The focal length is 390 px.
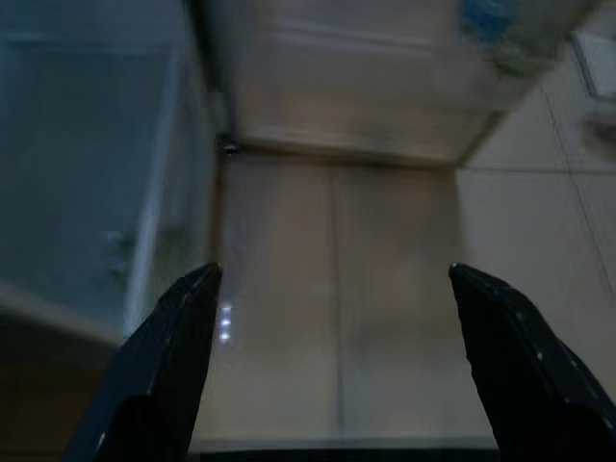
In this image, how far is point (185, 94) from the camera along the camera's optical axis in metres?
0.507

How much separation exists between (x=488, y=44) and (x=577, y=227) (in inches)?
22.26

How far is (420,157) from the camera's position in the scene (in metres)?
0.846

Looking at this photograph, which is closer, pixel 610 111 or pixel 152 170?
pixel 152 170

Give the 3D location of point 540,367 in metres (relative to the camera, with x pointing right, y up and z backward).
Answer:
(0.042, -0.024, -0.069)

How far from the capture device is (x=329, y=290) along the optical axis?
752 millimetres

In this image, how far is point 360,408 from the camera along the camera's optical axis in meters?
0.679

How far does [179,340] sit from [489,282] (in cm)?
7.0

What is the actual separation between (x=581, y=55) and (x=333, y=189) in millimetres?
758

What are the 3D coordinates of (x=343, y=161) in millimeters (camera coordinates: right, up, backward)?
(80, 160, -865)

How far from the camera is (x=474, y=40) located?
0.446m

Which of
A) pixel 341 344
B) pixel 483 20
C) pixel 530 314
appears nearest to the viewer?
pixel 530 314

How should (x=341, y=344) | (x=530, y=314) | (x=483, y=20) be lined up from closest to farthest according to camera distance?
1. (x=530, y=314)
2. (x=483, y=20)
3. (x=341, y=344)

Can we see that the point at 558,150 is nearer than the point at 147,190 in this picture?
No

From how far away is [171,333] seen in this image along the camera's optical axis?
73mm

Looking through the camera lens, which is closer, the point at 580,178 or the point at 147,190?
the point at 147,190

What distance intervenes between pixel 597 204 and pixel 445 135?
40.6cm

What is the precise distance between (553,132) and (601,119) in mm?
114

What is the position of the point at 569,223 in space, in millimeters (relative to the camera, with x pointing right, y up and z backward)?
(566, 19, -824)

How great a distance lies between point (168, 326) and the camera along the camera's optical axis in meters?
0.075

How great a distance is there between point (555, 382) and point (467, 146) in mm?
788

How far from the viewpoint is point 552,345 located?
7.0cm

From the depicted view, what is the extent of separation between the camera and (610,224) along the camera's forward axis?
2.724ft
